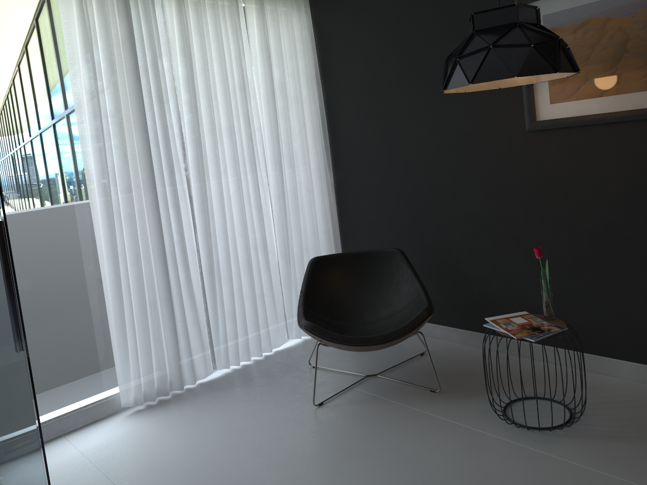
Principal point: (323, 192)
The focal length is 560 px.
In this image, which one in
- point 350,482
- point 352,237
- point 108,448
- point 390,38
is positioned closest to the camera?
point 350,482

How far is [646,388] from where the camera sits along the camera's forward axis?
9.12 ft

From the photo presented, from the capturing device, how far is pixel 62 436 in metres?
3.01

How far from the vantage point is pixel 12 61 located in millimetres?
2944

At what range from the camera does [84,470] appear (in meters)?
2.64

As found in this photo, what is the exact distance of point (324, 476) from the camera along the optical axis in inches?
93.1

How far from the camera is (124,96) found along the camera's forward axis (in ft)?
10.6

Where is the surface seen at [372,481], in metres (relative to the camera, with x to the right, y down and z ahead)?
(0.20, 1.19, 2.29)

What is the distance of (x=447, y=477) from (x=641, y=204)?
62.6 inches

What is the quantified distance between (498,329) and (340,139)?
2019 mm

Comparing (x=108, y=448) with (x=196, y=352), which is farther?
(x=196, y=352)

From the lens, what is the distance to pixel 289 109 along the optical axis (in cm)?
404

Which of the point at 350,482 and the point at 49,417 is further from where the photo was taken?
the point at 49,417

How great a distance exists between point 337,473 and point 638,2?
2527mm

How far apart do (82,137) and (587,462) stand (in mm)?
2869

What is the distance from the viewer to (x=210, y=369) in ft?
11.7

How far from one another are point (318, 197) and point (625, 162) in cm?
210

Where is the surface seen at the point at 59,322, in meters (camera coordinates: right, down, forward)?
(-1.46, 0.71, 3.08)

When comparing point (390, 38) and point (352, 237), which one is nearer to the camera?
point (390, 38)

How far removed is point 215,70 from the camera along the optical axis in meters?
3.66

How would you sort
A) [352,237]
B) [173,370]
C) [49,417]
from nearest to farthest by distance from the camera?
[49,417] < [173,370] < [352,237]

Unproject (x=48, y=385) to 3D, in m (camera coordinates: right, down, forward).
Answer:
(-1.50, 1.05, 3.03)

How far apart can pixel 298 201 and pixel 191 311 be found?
3.56 ft
